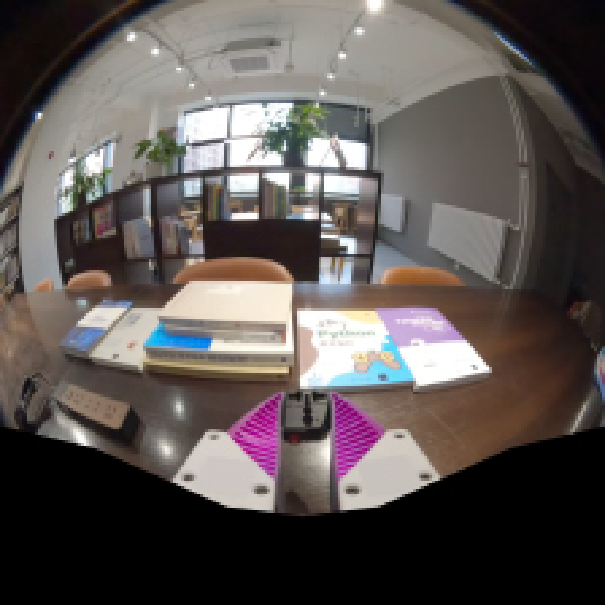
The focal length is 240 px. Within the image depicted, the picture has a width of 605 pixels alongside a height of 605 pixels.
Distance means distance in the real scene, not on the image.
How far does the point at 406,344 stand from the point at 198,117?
7.169 meters

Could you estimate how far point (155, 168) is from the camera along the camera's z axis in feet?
13.969

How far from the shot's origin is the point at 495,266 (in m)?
1.938

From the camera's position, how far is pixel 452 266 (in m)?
2.960

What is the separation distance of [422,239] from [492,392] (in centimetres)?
402.2

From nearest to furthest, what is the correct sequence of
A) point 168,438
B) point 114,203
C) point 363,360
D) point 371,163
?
point 168,438 → point 363,360 → point 114,203 → point 371,163

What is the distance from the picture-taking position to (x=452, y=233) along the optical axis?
8.886ft

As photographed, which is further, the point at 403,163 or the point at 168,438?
the point at 403,163

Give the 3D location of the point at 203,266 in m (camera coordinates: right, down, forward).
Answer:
(-0.357, -0.129, 0.795)

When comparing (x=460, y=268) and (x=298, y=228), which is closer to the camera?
(x=298, y=228)

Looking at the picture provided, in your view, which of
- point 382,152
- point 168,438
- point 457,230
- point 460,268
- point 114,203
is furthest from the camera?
point 382,152

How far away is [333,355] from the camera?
0.424m

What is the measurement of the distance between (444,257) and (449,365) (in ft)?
11.262

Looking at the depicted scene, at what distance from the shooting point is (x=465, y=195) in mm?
2387

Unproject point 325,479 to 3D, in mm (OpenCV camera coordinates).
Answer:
(27, 213, 222)

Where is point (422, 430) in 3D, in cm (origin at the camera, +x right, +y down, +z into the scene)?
(17.7, 19.1, 27.7)

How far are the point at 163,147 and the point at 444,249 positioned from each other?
3623mm

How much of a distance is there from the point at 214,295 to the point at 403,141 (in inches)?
199.03

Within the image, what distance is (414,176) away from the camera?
3614mm

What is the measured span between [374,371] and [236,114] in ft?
22.398

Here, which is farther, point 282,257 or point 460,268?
point 460,268

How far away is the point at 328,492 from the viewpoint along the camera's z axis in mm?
205

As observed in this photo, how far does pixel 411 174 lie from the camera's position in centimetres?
367.9
